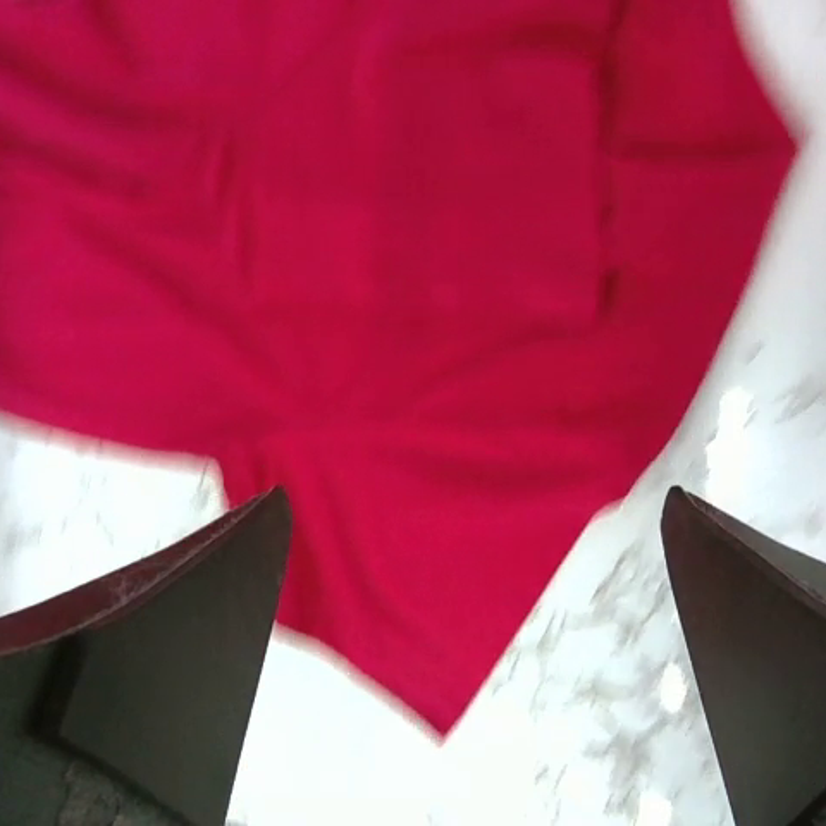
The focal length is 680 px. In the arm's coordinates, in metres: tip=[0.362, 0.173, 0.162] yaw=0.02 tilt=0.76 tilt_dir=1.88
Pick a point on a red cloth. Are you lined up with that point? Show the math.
Red cloth: pixel (406, 258)
Going straight down, the gripper lands at: (567, 413)
Offset right in the picture ≈ -0.072 m
Offset up in the picture ≈ 0.068 m
Picture right, in the arm's axes = (cos(yaw), sin(yaw)) = (cos(0.02), sin(0.02)) = (1.000, 0.020)
Picture up, in the arm's axes = (-sin(yaw), cos(yaw)) = (-0.020, 1.000)
Move = offset right × picture right + offset up × picture up = -0.072 × (1.000, 0.020) + 0.068 × (-0.020, 1.000) = (-0.073, 0.067) m
Goal = tip + move = (0.362, 0.173) + (-0.073, 0.067) = (0.289, 0.240) m
Length of the move = √((-0.073)² + 0.067²) = 0.099 m
Lined up (within 0.02 m)? 0.099 ≥ 0.02, so no
